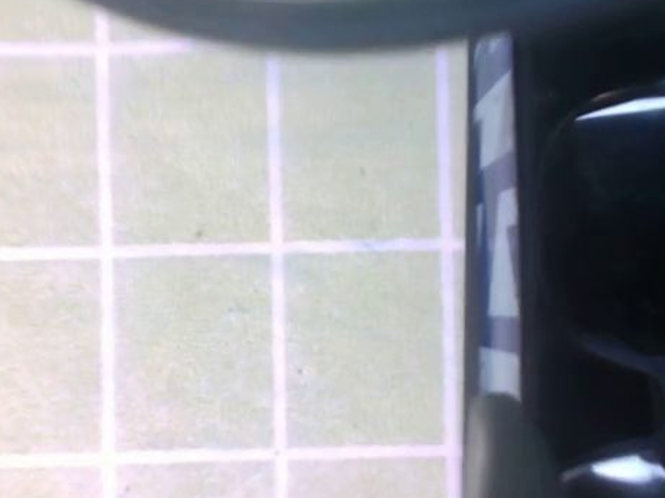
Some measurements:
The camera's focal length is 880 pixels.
[request] Looking at this photo, what's the depth of the spot at pixel (65, 281)?
[reply] 0.208 m
[request] Need the farther of the spot at pixel (548, 492) and the spot at pixel (306, 463) from the camera.
[reply] The spot at pixel (306, 463)
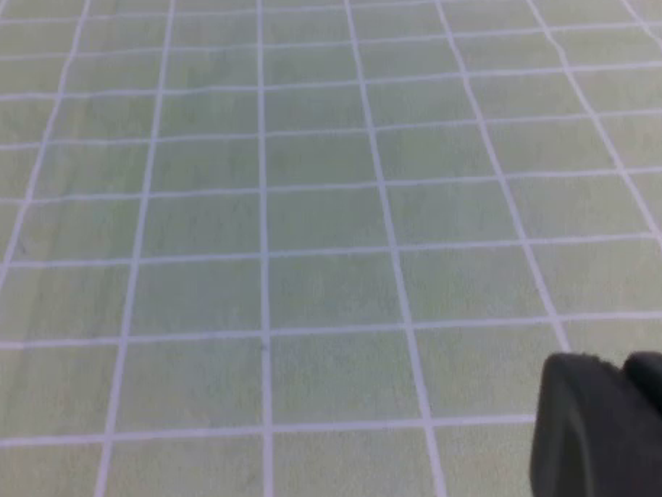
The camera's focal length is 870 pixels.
[request] Looking at this photo, what's the depth of the spot at pixel (296, 25)?
[reply] 0.479 m
[request] Need the farther of the spot at pixel (635, 202) and the spot at pixel (288, 335) from the camera.
[reply] The spot at pixel (635, 202)
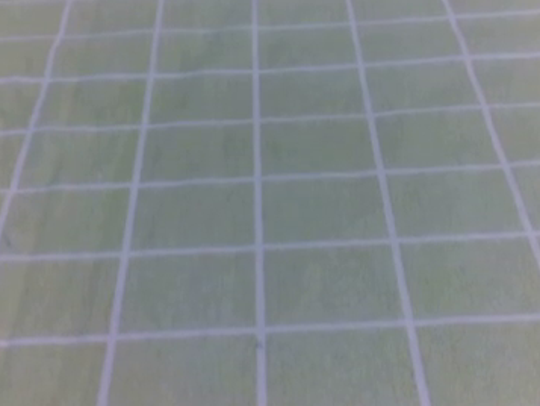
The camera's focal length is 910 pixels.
[request] Looking at this photo, what's the depth of the spot at pixel (108, 267)?
[reply] 0.335 m
[request] Need the farther of the spot at pixel (279, 326) and the spot at pixel (91, 208) from the camera.
[reply] The spot at pixel (91, 208)
